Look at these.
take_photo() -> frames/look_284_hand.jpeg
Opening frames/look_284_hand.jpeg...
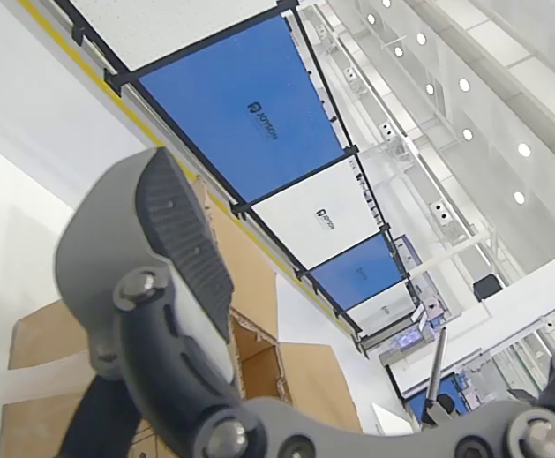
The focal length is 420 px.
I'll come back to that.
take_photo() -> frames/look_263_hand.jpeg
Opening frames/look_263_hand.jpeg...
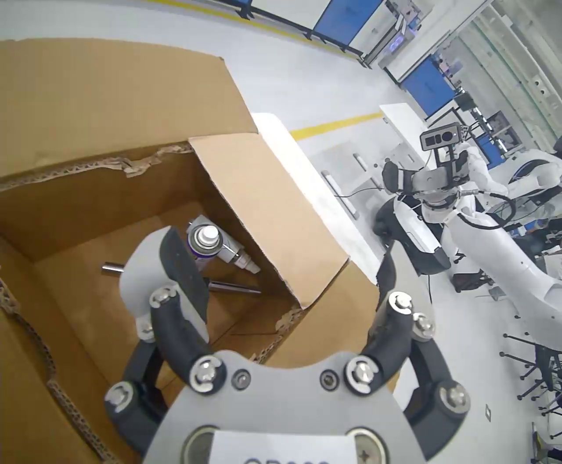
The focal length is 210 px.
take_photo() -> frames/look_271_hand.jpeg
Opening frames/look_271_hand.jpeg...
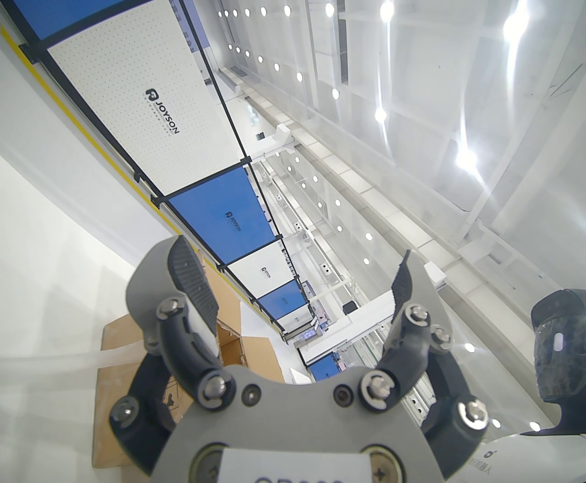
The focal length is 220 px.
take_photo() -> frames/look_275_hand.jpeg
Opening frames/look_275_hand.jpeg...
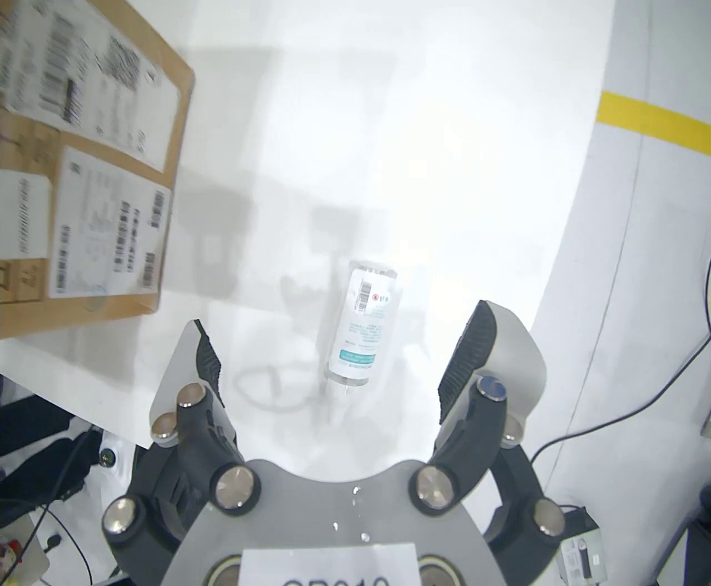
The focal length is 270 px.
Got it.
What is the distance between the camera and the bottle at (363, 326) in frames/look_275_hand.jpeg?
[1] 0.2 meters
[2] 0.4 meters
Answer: 1
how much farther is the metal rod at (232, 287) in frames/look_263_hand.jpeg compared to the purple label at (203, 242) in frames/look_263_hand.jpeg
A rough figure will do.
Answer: 0.1 meters
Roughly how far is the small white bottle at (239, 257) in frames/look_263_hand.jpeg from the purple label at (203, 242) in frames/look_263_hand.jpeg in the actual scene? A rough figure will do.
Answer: 0.1 meters
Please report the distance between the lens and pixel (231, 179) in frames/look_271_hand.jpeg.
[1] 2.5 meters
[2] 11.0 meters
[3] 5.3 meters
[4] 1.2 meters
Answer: 1
